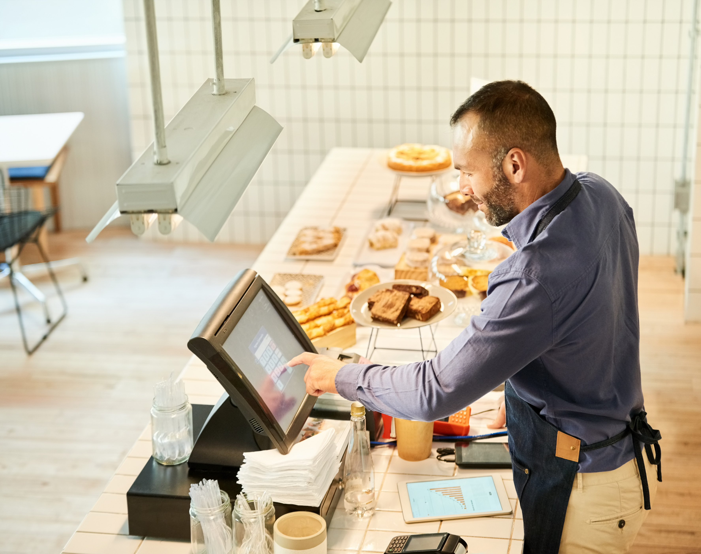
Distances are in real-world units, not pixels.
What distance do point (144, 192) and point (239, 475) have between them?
2.43ft

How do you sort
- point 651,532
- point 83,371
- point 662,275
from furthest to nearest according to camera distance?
point 662,275 > point 83,371 > point 651,532

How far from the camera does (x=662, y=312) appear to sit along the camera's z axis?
4.64 m

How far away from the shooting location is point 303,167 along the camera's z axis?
229 inches

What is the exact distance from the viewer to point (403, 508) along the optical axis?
6.33 ft

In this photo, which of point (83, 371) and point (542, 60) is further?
point (542, 60)

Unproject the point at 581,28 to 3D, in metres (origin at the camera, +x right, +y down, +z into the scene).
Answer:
(1.45, -1.56, 5.09)

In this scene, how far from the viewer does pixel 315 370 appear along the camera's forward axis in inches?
73.6

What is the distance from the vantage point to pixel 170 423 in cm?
195

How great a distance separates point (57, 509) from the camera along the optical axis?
10.7ft

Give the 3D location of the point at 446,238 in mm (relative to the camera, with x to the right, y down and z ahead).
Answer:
(414, -168, 3512)

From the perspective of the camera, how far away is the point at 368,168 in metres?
4.74

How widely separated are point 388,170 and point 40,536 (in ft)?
8.06

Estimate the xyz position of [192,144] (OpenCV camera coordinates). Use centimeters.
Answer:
(-29, -24, 147)

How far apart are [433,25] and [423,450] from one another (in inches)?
150

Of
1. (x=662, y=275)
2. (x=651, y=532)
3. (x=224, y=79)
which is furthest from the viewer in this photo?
(x=662, y=275)

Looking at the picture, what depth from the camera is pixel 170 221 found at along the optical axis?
1.35 metres

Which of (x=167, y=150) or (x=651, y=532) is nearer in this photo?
(x=167, y=150)

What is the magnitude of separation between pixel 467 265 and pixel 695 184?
77.3 inches

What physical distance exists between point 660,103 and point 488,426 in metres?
3.64

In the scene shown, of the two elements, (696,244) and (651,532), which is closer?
(651,532)

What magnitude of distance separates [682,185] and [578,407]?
3831 millimetres

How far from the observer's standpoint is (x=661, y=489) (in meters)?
3.19
